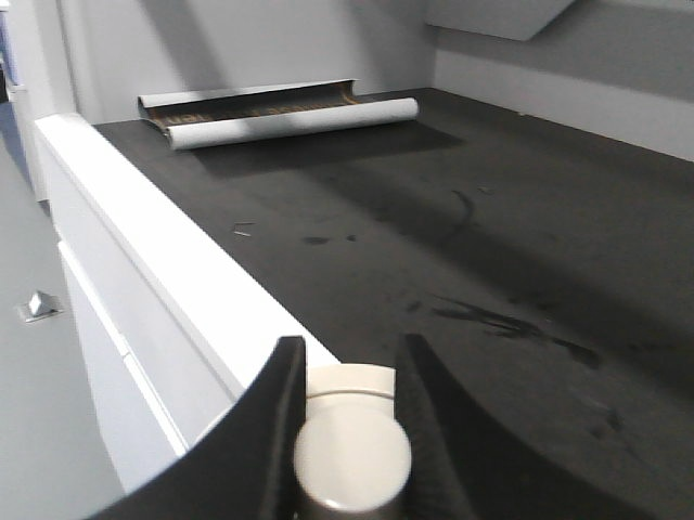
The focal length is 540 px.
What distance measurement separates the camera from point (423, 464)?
90 mm

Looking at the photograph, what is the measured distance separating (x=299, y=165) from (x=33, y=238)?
1921mm

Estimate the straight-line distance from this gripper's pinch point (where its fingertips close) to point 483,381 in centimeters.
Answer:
27.1

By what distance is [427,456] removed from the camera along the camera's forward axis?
0.09m

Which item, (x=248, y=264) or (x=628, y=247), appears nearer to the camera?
(x=248, y=264)

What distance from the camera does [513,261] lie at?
521 mm

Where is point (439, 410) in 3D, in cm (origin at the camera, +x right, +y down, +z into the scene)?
(1.4, 2.7, 8.5)

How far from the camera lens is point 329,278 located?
471 mm

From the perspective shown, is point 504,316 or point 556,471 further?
point 504,316

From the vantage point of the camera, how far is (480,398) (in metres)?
0.35

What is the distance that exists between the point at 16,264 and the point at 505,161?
1.94 m

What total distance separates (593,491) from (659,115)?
3.075ft

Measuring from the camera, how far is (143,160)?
707 mm

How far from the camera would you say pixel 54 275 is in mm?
1978

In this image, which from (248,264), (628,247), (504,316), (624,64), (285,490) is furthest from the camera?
(624,64)

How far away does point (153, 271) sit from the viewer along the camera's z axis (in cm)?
42.8

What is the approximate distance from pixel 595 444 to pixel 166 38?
0.81 m

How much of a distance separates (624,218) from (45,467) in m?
1.27

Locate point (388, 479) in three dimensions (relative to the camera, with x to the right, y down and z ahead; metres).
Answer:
(0.007, 0.042, 0.094)

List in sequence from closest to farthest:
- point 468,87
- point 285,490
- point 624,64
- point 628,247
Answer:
point 285,490 → point 628,247 → point 624,64 → point 468,87

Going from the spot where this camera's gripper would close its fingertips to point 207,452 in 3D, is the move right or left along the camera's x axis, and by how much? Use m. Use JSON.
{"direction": "left", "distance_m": 0.020}

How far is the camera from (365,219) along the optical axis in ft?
1.92

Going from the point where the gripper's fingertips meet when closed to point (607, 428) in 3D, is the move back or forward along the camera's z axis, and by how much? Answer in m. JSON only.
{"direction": "forward", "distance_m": 0.216}

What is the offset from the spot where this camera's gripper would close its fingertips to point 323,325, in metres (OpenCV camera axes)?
(-0.019, 0.035, 0.291)

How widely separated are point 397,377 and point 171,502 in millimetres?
58

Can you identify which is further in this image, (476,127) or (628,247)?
(476,127)

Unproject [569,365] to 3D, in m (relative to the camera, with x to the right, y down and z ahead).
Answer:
(0.158, 0.090, 0.388)
